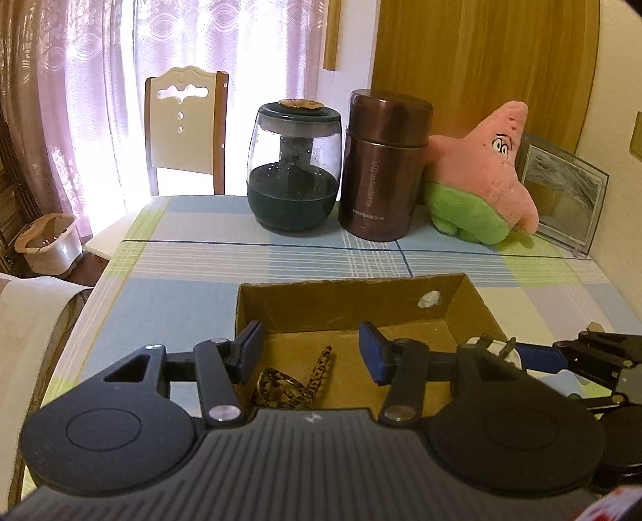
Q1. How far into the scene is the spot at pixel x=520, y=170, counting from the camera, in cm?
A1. Roughly 44.1 cm from the viewpoint.

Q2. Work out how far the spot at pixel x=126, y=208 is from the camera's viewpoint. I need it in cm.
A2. 130.4 cm or so.

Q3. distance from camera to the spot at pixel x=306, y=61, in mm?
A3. Approximately 1036 mm.

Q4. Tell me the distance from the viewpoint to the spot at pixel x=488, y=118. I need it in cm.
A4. Around 38.2 cm.

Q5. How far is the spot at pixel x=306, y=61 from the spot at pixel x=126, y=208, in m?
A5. Just about 1.107 m.

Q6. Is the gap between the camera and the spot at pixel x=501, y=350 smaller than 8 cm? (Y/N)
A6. N

